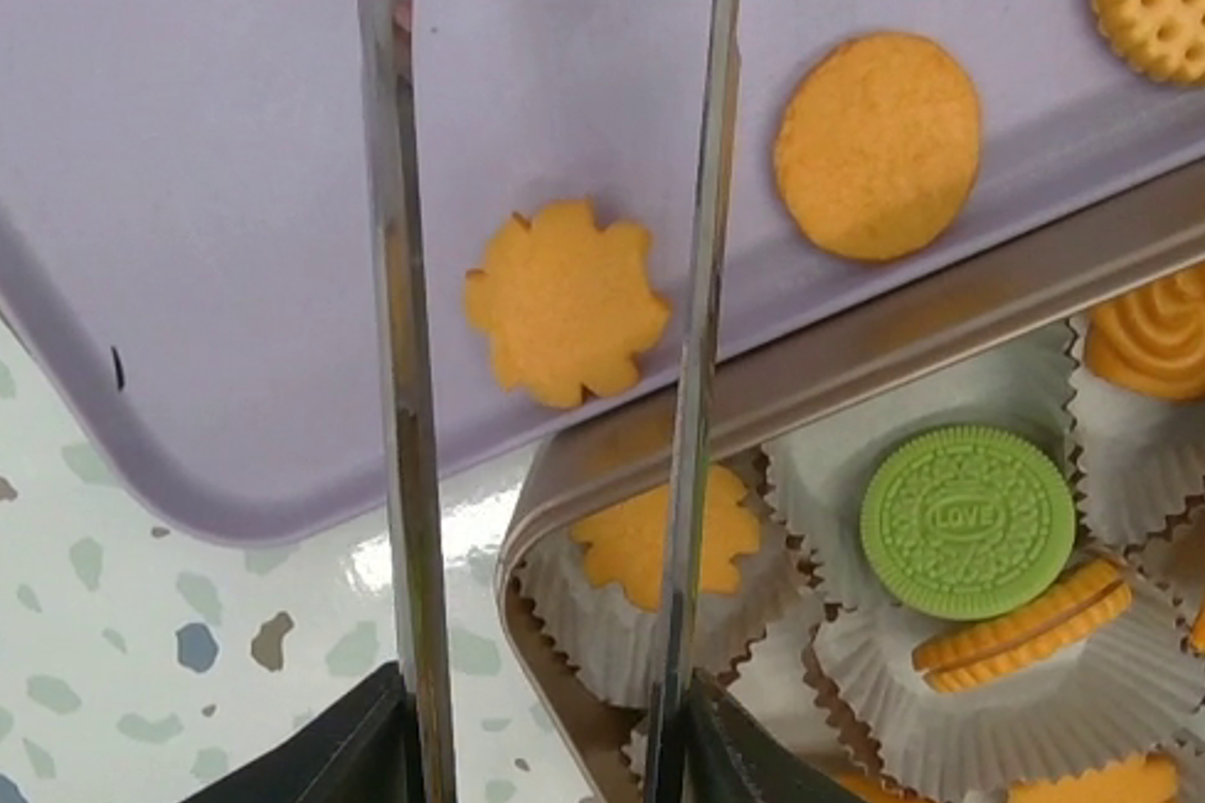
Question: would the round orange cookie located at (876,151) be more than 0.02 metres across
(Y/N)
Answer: Y

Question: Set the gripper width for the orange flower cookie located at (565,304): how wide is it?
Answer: 0.037 metres

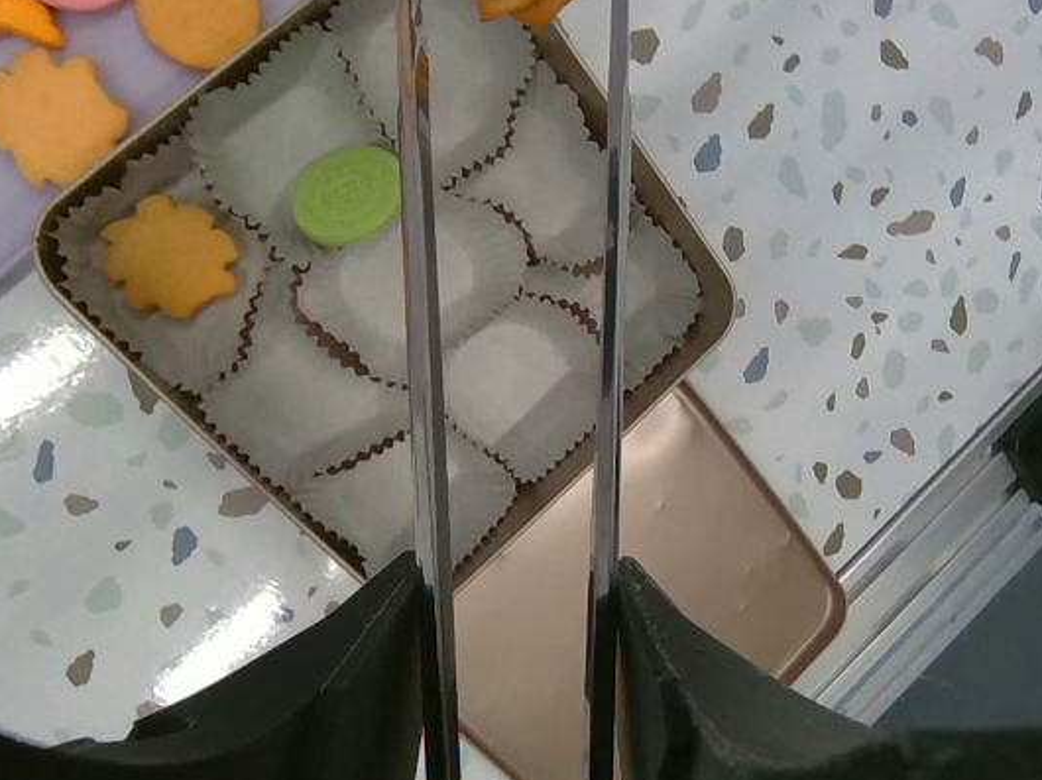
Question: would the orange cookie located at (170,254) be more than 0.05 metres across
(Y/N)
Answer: N

